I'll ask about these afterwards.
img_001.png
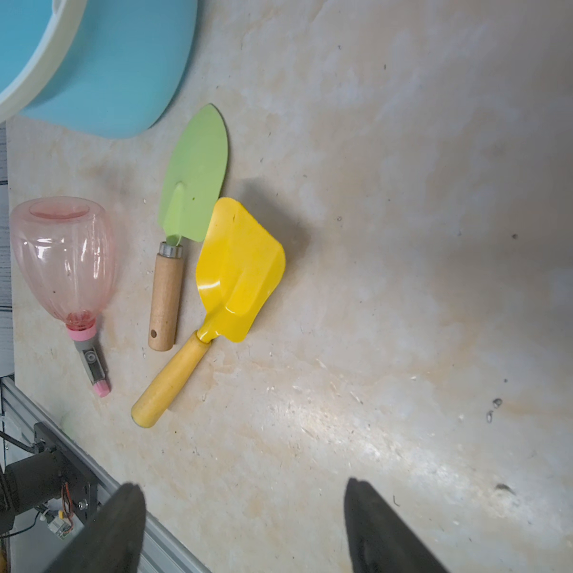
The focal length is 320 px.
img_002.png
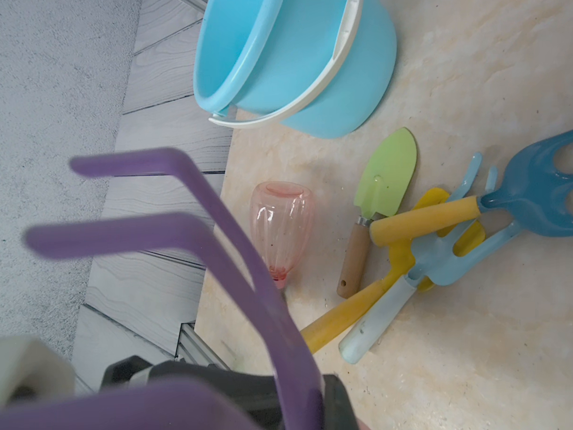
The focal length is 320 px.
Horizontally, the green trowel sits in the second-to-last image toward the left.
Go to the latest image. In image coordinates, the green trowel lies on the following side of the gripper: right.
